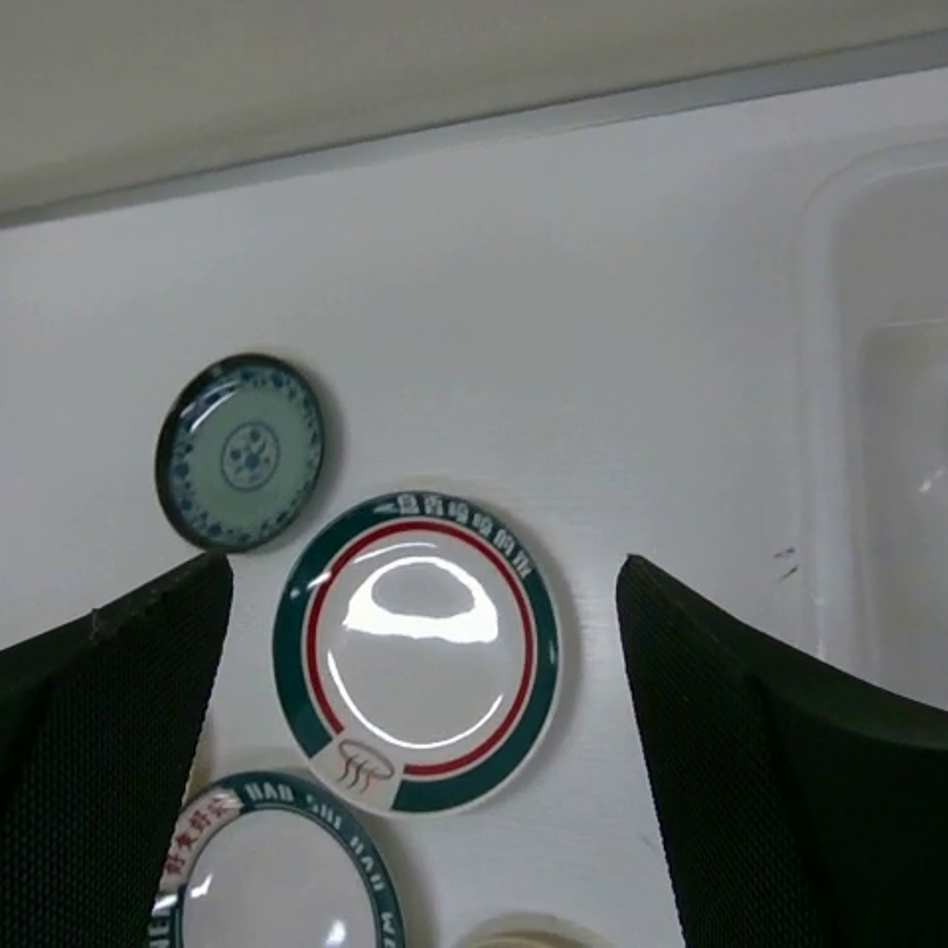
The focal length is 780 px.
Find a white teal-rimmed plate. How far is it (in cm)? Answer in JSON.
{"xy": [415, 632], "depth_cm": 49.7}
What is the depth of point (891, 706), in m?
0.078
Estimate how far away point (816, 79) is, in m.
0.473
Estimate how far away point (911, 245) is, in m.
0.368
